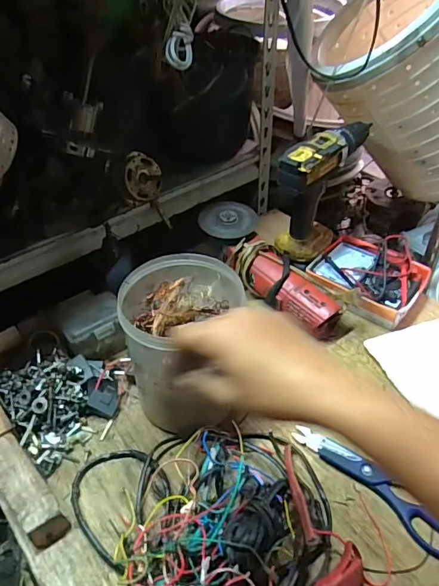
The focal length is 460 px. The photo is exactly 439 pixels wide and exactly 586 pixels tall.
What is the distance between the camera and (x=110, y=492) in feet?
1.686

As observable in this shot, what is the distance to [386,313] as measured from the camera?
0.666m

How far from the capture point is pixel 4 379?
0.571 m

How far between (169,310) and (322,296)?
0.865 ft

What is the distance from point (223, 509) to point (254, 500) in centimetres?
3.6

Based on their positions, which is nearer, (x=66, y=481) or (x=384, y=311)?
(x=66, y=481)

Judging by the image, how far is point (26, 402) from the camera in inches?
21.90

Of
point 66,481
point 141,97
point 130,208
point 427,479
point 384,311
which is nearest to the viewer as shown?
point 427,479

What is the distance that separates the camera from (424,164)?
792mm

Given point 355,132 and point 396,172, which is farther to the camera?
point 396,172

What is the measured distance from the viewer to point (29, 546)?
0.463 m

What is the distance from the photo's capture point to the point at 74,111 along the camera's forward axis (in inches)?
29.08

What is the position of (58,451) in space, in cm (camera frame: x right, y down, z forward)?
(-19.2, 18.9, 54.4)

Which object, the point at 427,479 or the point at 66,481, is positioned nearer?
the point at 427,479

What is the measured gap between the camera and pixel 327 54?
33.17 inches

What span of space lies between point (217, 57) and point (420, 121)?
1.172 ft

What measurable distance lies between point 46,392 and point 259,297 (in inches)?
13.68

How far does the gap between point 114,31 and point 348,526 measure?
0.952 meters

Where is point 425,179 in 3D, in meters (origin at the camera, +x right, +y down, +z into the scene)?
(0.373, -0.205, 0.827)

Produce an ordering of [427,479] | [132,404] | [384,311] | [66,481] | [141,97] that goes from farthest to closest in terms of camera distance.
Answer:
[141,97] > [384,311] > [132,404] > [66,481] > [427,479]

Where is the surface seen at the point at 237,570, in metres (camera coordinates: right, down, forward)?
(0.017, 0.260, 0.427)

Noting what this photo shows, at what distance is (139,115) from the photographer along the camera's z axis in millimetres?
852

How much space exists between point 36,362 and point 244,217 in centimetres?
38.3
